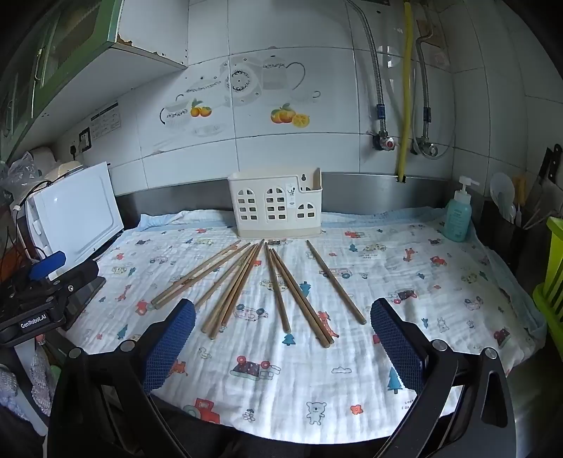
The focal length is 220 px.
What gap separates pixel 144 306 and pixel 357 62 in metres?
0.72

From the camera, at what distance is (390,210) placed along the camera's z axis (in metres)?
0.56

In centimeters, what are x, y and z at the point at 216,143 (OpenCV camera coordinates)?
(-17.5, -26.3, 53.4)

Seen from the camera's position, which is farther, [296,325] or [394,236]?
[394,236]

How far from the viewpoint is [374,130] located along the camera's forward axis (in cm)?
48.3

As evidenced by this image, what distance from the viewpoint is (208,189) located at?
22.56 inches

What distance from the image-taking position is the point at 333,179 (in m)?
0.54

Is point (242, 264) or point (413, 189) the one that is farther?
point (413, 189)

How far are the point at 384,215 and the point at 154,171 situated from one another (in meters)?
0.71

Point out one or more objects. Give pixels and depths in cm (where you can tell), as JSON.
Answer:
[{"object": "green rack", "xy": [550, 267]}, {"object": "holder", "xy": [277, 204], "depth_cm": 44.0}, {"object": "teal soap pump bottle", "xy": [457, 214], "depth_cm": 38.6}]

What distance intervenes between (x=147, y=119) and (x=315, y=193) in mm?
558

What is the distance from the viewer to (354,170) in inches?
21.39

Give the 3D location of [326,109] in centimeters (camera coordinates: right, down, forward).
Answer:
(11.7, -33.1, 47.2)

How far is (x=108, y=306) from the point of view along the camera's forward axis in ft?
0.97

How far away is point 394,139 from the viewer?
1.593ft

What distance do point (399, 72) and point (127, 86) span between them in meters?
0.78

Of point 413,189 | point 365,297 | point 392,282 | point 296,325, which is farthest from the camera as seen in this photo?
point 413,189

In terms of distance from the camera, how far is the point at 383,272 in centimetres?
34.6
